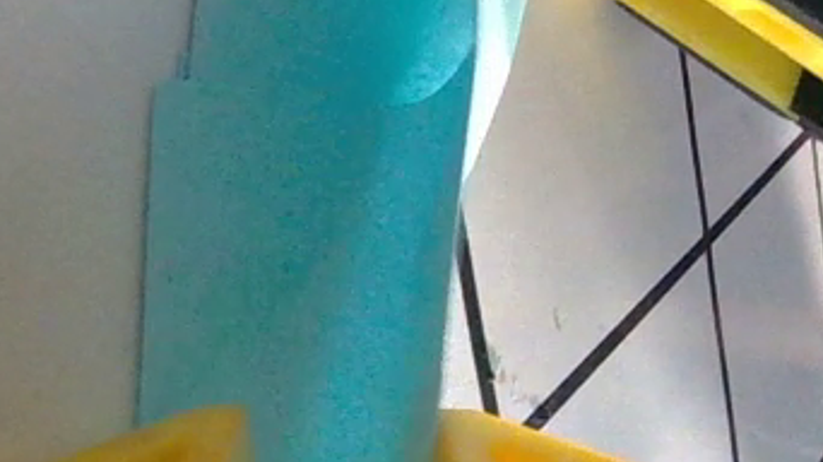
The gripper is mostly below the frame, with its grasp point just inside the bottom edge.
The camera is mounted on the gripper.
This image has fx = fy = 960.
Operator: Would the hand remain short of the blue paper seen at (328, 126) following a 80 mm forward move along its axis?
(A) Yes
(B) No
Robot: B
